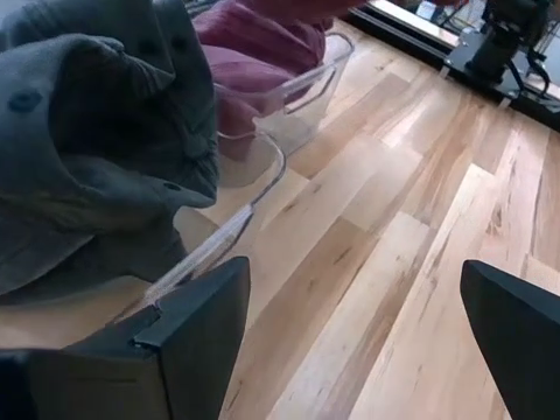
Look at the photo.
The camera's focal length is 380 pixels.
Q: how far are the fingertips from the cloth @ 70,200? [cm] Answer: 10.9 cm.
